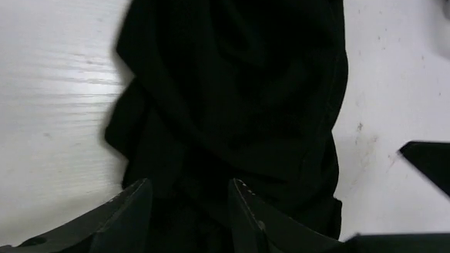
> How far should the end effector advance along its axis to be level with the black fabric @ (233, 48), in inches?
3.5
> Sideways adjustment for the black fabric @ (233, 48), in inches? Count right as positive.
1.1
